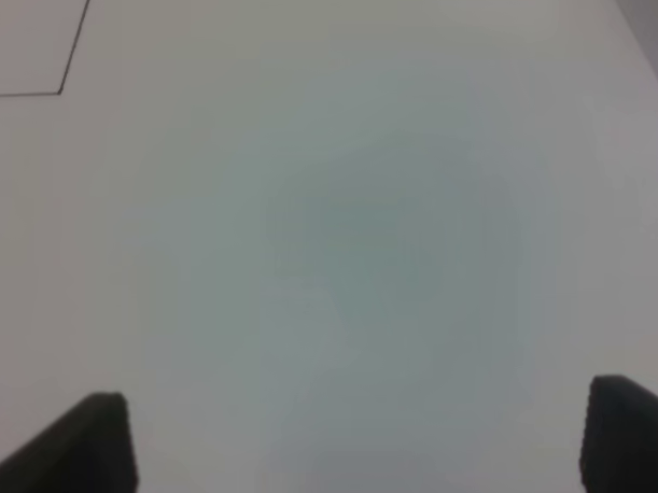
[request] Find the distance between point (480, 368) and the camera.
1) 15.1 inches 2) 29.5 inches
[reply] 1
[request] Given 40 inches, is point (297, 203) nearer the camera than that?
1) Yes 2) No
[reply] 1
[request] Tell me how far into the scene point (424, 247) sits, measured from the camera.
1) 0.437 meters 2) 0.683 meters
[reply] 1
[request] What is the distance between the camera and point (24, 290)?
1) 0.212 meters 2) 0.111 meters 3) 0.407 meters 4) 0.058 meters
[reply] 3
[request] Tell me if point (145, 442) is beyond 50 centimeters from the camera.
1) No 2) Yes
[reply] 1
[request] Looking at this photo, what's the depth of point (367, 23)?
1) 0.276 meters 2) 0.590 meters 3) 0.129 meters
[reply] 2
